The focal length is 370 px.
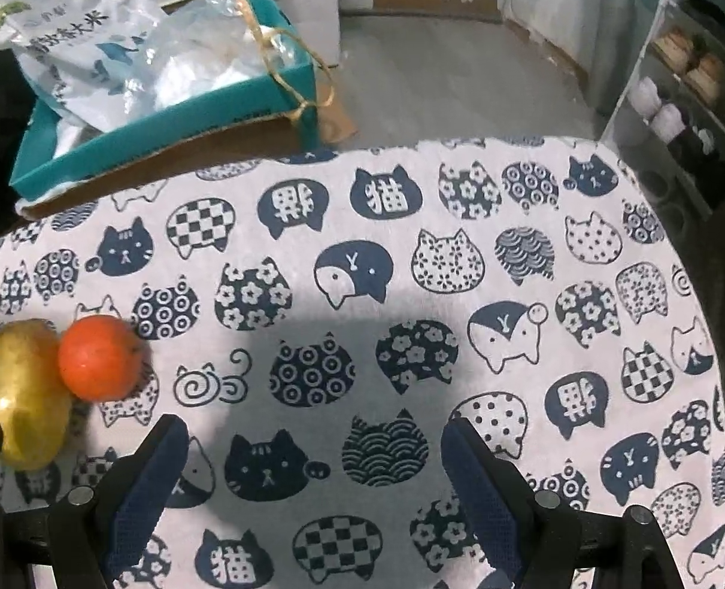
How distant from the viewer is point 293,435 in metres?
0.162

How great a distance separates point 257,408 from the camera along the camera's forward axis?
16.6cm

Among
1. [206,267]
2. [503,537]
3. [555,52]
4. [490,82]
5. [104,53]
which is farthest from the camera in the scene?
[555,52]

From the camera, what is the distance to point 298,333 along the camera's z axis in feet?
0.590

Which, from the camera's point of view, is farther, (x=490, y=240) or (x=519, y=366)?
(x=490, y=240)

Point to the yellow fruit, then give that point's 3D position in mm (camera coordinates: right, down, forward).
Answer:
(21,396), at (-149, 42, 106)

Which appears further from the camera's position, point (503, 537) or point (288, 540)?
point (288, 540)

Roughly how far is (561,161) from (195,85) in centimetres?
34.0

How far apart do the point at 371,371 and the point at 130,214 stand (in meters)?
0.167

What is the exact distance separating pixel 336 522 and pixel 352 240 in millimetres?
139

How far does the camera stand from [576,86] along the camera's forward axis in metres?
1.023

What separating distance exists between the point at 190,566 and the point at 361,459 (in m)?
0.102

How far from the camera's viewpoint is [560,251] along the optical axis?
0.655ft

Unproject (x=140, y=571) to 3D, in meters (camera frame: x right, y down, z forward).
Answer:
(-0.107, 0.139, 0.121)

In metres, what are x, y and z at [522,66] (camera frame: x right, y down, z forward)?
(0.586, -0.802, 1.034)

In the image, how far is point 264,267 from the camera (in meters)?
0.187

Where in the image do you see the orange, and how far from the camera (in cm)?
(99, 360), 13.4 cm

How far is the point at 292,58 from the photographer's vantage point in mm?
304

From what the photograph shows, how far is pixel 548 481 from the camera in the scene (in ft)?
0.492
